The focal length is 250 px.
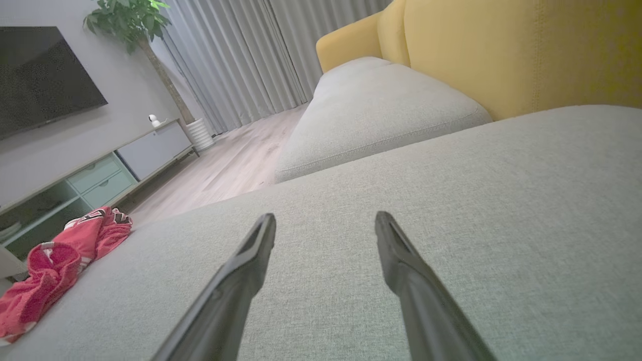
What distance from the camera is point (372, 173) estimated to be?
357 millimetres

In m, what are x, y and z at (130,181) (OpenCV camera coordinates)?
(-1.645, -0.166, 2.099)

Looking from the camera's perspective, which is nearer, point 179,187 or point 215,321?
point 215,321

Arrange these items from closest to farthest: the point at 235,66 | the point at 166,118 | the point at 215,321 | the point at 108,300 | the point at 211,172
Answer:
1. the point at 215,321
2. the point at 108,300
3. the point at 211,172
4. the point at 166,118
5. the point at 235,66

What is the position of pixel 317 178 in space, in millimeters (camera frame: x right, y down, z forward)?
(-6, -38, 421)

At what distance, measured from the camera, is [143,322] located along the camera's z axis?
0.26m

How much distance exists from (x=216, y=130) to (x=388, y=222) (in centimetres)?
436.6

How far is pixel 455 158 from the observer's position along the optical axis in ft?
1.04

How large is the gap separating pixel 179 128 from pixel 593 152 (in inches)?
129.36

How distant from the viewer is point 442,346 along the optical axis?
5.7 centimetres

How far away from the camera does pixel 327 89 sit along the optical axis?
1348 mm

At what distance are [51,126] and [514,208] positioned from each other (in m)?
2.96

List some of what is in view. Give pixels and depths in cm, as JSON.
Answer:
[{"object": "potted plant", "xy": [135, 30], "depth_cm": 259.9}, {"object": "TV cabinet", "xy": [100, 166], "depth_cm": 188.4}]

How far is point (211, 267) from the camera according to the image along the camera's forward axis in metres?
0.29

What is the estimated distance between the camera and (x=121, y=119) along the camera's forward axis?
249.1cm

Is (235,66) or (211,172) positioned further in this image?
(235,66)

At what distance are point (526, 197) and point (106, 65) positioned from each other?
11.595 ft

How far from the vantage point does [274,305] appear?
219 millimetres
